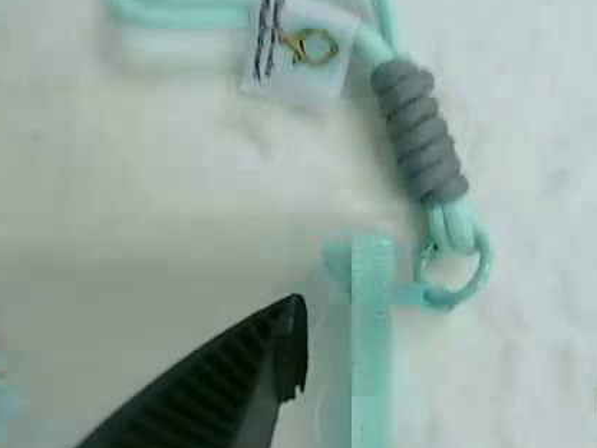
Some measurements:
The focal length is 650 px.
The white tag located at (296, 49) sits 200mm from the camera.
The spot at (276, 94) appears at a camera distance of 204mm.
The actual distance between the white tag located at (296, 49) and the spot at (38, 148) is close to 89mm.
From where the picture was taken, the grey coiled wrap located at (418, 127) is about 188mm away.
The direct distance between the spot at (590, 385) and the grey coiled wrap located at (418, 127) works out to 91mm.
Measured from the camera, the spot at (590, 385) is 186mm away.
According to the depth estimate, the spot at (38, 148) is 214mm from the camera.
